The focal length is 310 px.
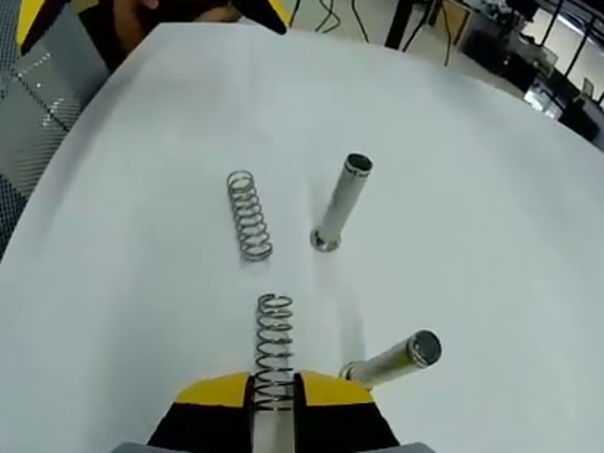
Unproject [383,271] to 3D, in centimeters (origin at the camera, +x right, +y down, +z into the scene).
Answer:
(4.5, 2.4, 16.4)

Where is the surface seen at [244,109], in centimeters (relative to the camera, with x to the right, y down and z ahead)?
(-4.4, -9.5, 23.4)

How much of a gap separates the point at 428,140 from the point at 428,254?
0.136 meters

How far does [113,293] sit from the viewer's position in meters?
0.124

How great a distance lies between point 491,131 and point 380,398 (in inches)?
14.01

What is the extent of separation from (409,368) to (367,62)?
382 millimetres

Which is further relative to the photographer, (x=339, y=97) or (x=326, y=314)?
(x=339, y=97)

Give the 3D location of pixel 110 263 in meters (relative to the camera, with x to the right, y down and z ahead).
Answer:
(-0.094, 0.018, 0.133)

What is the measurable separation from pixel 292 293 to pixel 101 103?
230mm

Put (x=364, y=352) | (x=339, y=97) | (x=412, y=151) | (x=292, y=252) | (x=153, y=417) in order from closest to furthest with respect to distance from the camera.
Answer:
(x=153, y=417) < (x=364, y=352) < (x=292, y=252) < (x=412, y=151) < (x=339, y=97)

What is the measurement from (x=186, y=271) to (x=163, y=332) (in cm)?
3.2

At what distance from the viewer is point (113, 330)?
0.373ft

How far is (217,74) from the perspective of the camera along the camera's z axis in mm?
268

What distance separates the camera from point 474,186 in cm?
23.8

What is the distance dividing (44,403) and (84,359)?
0.031 meters

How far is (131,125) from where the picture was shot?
0.659ft

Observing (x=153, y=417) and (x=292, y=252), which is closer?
(x=153, y=417)

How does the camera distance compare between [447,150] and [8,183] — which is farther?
[447,150]

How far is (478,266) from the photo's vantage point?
0.603 feet

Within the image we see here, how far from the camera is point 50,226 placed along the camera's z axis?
136mm

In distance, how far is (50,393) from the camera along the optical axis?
86 mm

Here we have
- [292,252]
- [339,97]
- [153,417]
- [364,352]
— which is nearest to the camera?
[153,417]

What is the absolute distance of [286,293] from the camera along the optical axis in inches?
5.68
